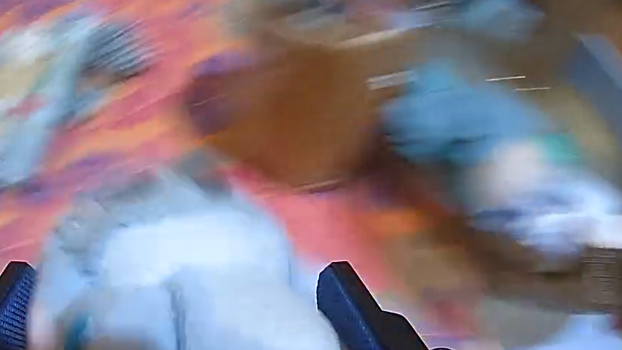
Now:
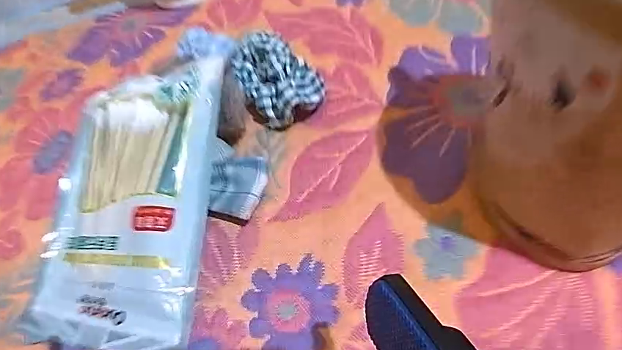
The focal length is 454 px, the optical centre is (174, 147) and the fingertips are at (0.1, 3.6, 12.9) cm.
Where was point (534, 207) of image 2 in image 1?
[261, 138]
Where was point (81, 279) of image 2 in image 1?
out of view
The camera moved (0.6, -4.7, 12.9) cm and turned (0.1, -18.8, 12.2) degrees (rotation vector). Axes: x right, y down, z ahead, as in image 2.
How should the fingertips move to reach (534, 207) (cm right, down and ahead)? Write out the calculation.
Match in image 1: (261, 138)
Lens distortion: too large to triangulate
Depth ≈ 12.0 cm
Right of the camera ≈ 12.5 cm
Down from the camera ≈ 2.1 cm
From the fingertips = (right, down, depth) - fingertips = (12.5, 2.1, 12.0) - (0.1, 3.6, 12.9) = (12.4, -1.5, -0.9) cm
Between the fingers? no
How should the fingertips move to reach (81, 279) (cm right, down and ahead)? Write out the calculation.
Match in image 1: out of view, so can't triangulate
Depth ≈ 20.2 cm
Right of the camera ≈ -4.3 cm
Down from the camera ≈ 6.2 cm
From the fingertips = (right, down, depth) - fingertips = (-4.3, 6.2, 20.2) - (0.1, 3.6, 12.9) = (-4.4, 2.6, 7.3) cm
Between the fingers? no
